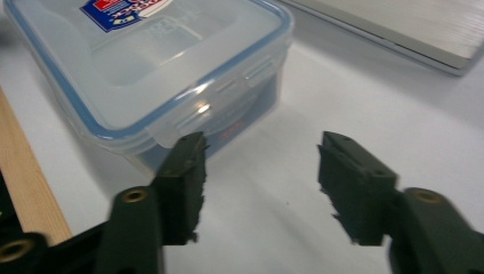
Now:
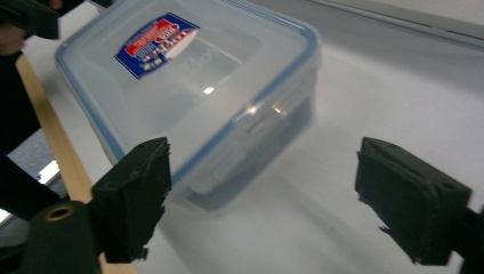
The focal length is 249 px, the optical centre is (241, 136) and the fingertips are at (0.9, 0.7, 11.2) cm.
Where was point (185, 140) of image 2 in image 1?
[151, 93]
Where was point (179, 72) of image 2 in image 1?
[152, 31]
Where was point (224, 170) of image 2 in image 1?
[189, 126]
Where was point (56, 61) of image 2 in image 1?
[5, 5]
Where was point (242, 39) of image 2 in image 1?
[219, 10]
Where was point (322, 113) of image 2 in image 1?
[286, 100]
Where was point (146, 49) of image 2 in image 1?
[118, 6]
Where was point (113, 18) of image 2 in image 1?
out of view
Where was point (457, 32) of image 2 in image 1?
[404, 46]
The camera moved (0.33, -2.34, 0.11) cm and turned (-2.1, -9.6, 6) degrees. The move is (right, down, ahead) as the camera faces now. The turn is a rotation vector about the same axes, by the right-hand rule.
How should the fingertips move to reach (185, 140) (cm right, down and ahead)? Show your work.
In image 1: (151, 93)
Lens distortion: small
Without the rotation = (151, 93) rotated by (2.1, 9.6, -6) degrees = (191, 93)
Parallax in y = 93 - 140 = -47 px
Pixels from centre = 93 - 136 = -43 px
Depth = (focal length * move down - pixels from centre * move ahead) / parallax = (249 * (-2.34) - (-43) * 0.11) / (-47) = (-582.66 - (-4.73)) / (-47) = -577.93 / (-47) = 12.3 cm
Right of the camera = (x - centre x) * depth / focal length = (185 - 241) * 12.3 / 249 = -2.8 cm
Down from the camera = (y - centre y) * depth / focal length = (140 - 136) * 12.3 / 249 = 0.2 cm
From the fingertips = (right, down, depth) - fingertips = (-2.8, 0.2, 12.3) - (0.9, 0.7, 11.2) = (-3.7, -0.5, 1.1) cm
Would the fingertips close on that exact spot? maybe
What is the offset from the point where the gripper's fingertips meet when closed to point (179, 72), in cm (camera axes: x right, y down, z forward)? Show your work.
In image 1: (152, 31)
Lens distortion: small
Without the rotation = (152, 31) rotated by (2.1, 9.6, -6) degrees = (185, 33)
Parallax in y = 33 - 72 = -39 px
Pixels from centre = 33 - 136 = -103 px
Depth = (focal length * move down - pixels from centre * move ahead) / parallax = (249 * (-2.34) - (-103) * 0.11) / (-39) = (-582.66 - (-11.33)) / (-39) = -571.33 / (-39) = 14.6 cm
Right of the camera = (x - centre x) * depth / focal length = (179 - 241) * 14.6 / 249 = -3.6 cm
Down from the camera = (y - centre y) * depth / focal length = (72 - 136) * 14.6 / 249 = -3.8 cm
From the fingertips = (right, down, depth) - fingertips = (-3.6, -3.8, 14.6) - (0.9, 0.7, 11.2) = (-4.5, -4.5, 3.4) cm
Would the fingertips close on that exact spot? no
